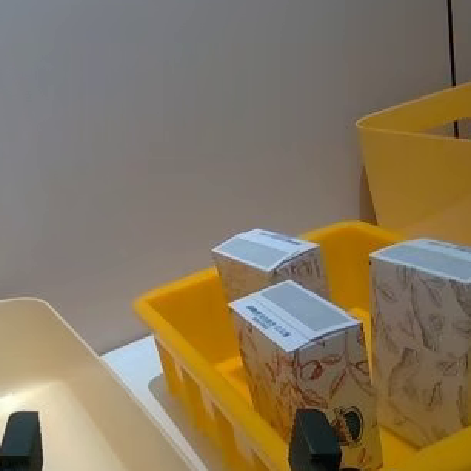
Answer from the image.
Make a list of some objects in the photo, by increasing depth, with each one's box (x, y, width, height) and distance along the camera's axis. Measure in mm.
- small patterned box: [231, 282, 151, 189]; 245 mm
- small patterned box: [212, 229, 117, 73]; 340 mm

